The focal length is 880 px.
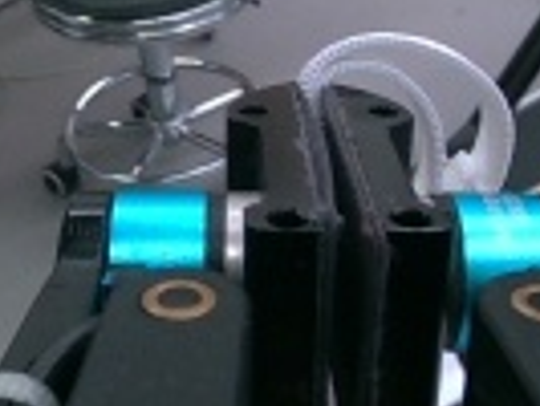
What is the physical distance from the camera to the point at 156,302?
0.07 m

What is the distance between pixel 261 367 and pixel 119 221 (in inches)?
0.77

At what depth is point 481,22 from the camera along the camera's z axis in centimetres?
182.2

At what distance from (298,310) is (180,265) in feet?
0.04

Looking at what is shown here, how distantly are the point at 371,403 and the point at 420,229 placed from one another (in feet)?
0.06

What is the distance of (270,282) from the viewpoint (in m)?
0.08

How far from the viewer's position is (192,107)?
155.5 cm

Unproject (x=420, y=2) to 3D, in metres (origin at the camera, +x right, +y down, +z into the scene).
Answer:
(0.323, -0.437, 1.895)

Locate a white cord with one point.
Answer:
(383, 71)

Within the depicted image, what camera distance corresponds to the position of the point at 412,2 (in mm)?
1898

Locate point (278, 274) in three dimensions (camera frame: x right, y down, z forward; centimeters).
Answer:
(0.1, 0.6, 8.2)

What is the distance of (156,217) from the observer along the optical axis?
0.285 feet

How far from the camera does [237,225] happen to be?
8.6cm

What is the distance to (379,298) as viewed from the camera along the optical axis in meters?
0.08
